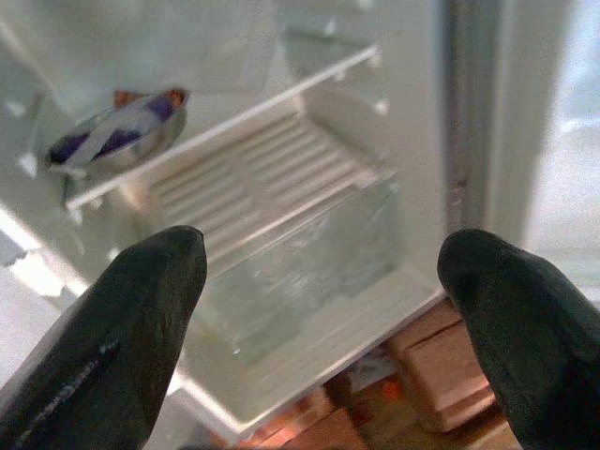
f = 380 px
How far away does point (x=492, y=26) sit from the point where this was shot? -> 0.272 metres
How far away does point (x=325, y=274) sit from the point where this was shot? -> 0.643 metres
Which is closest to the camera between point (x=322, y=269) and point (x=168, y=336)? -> Point (x=168, y=336)
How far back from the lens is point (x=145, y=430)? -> 0.070 metres
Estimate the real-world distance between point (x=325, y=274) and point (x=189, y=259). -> 0.562 metres
